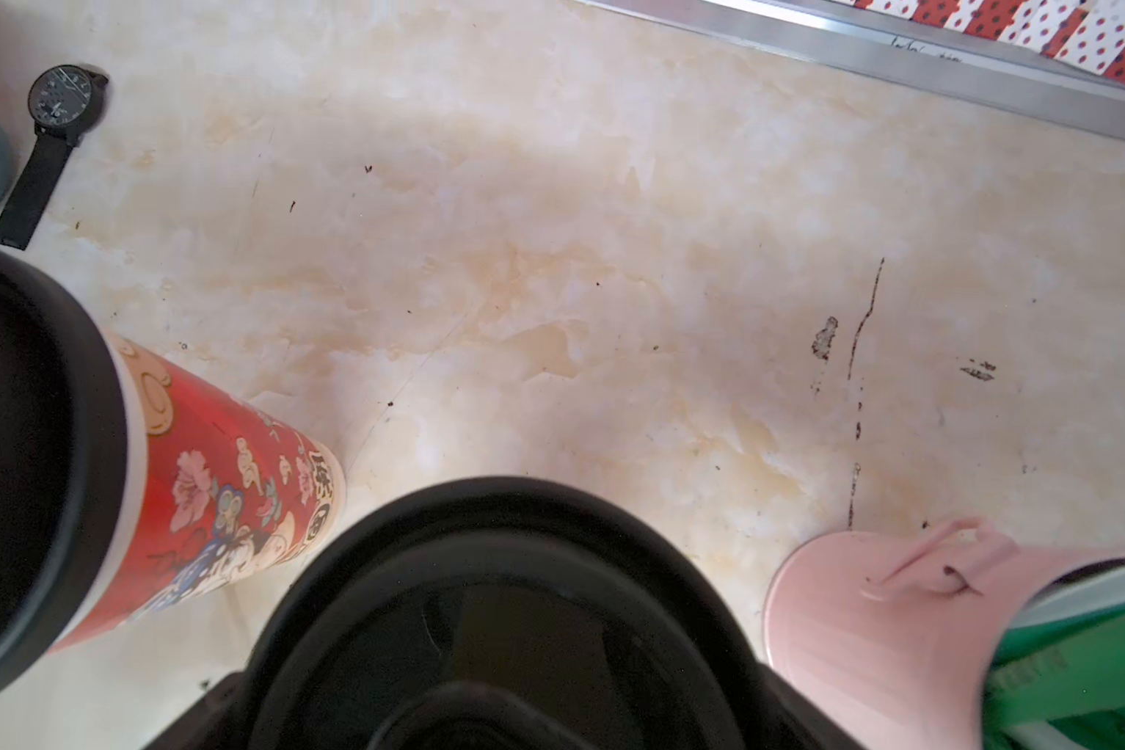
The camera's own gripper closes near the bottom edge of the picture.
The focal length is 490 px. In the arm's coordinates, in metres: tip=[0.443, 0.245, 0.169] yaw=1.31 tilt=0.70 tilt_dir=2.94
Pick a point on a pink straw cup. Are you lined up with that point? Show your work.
Pink straw cup: at (886, 631)
Spot straight below the gripper: (507, 617)
Error right in the image: about 0.126 m
Error up in the image: about 0.006 m (as if seen from straight overhead; perspective puts the point's pixel below the landing spot)
Image right, in the arm's axes = (cos(yaw), sin(yaw)) = (cos(1.31), sin(1.31)) = (0.258, 0.966)
Image up, in the arm's axes = (-sin(yaw), cos(yaw)) = (-0.966, 0.258)
Move = error right * image right + error up * image up = 0.126 * (0.258, 0.966) + 0.006 * (-0.966, 0.258) = (0.027, 0.123) m
Target = tip + move = (0.443, 0.245) + (0.027, 0.123) = (0.470, 0.368) m
Distance to move = sqrt(0.027^2 + 0.123^2) = 0.126 m
Lined up (within 0.02 m)? 0.126 >= 0.02, so no
